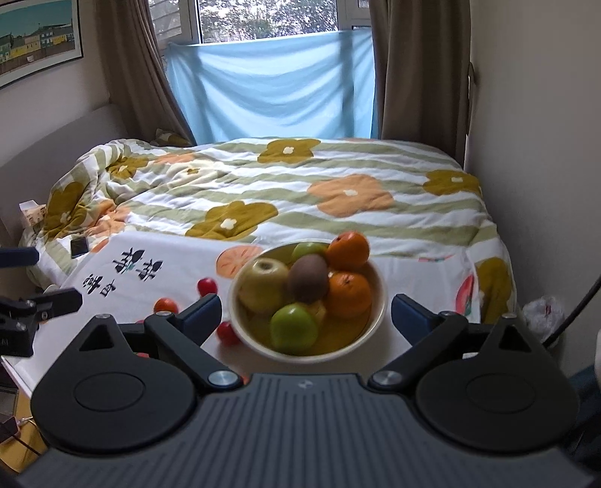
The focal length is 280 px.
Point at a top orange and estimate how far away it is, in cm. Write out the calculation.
Position in the image: (348, 250)
Edges: (325, 251), (369, 251)
Apparent size = 369 - 325 = 44 px
Real size ≈ 5.7 cm
Distance = focal length * real size / apparent size = 280 * 5.7 / 44 = 36.3 cm
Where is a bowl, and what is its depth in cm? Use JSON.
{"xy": [378, 300], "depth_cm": 32.8}
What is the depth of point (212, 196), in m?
1.029
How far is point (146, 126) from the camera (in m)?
1.640
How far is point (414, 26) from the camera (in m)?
0.990
